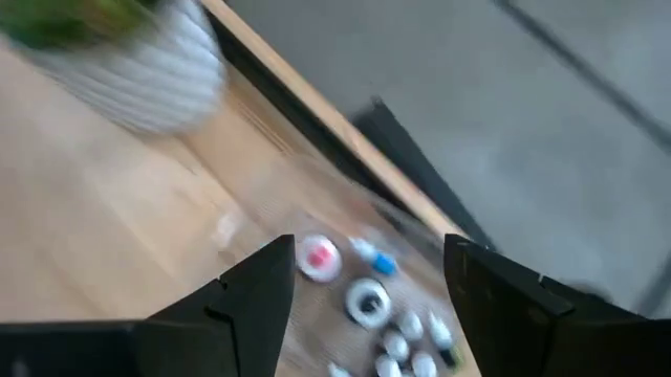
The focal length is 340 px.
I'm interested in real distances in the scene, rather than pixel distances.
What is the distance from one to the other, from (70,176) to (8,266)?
9.2 centimetres

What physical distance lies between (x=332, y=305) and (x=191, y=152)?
0.20 m

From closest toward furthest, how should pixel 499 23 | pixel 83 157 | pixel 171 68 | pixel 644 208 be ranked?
pixel 171 68
pixel 83 157
pixel 644 208
pixel 499 23

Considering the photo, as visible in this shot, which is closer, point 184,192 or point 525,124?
point 184,192

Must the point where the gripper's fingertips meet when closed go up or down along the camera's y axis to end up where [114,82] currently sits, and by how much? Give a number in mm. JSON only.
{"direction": "up", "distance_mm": 96}

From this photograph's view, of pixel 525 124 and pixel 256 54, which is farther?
pixel 525 124

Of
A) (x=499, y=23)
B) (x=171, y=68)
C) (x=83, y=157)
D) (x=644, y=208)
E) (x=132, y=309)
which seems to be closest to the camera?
(x=171, y=68)

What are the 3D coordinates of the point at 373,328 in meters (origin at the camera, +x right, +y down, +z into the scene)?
(0.033, 0.128, 0.312)

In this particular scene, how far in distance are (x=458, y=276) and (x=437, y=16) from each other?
1.61 metres

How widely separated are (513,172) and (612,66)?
72.3 cm

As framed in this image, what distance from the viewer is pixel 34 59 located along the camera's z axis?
224mm

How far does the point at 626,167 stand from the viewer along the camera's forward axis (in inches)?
52.93

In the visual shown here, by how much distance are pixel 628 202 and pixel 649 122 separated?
0.39m

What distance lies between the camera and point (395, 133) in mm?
707

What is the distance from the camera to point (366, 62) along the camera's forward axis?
136.3 cm

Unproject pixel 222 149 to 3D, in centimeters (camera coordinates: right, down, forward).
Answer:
(-11.7, -4.1, 34.3)

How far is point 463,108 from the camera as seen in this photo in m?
1.35

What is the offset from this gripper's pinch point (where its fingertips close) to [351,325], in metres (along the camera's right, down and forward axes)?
(0.002, 0.106, 0.203)

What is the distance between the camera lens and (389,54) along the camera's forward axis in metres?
1.38

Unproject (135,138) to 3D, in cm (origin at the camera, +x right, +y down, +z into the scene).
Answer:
(-20.3, -5.1, 33.7)

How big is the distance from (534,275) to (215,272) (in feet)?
0.96

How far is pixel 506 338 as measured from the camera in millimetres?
72

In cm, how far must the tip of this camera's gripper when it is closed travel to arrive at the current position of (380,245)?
22.7

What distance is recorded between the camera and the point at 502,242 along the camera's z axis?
122.2 cm

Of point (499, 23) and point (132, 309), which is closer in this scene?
point (132, 309)

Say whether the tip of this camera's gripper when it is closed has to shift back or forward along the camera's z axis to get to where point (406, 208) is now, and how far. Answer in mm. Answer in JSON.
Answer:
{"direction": "forward", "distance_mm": 222}

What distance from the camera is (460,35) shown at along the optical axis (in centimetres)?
143.9
